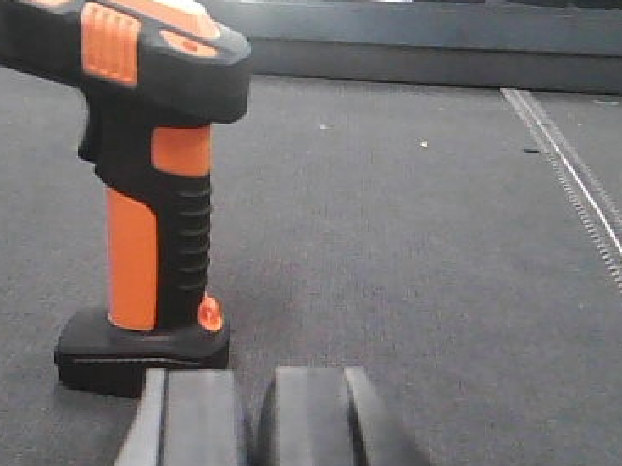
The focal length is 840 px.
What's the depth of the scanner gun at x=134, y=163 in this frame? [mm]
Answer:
325 millimeters
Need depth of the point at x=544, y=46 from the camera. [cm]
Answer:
87.2 centimeters
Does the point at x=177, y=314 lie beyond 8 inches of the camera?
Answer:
yes
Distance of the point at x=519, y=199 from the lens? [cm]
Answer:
60.8 centimeters
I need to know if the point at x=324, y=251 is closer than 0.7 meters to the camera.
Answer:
yes
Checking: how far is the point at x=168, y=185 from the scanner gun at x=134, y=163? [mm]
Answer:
16 millimeters
